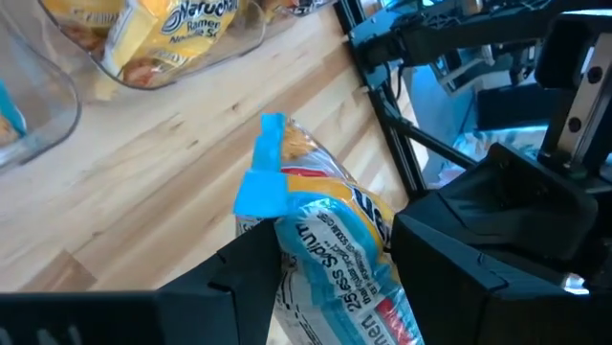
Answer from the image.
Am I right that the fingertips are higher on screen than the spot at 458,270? Yes.
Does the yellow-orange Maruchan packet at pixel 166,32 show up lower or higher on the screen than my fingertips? Higher.
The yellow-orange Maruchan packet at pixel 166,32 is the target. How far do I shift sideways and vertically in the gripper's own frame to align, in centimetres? Left: 11.9 centimetres, up: 7.8 centimetres.
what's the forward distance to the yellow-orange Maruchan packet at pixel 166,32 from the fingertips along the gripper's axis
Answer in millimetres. 161 millimetres.
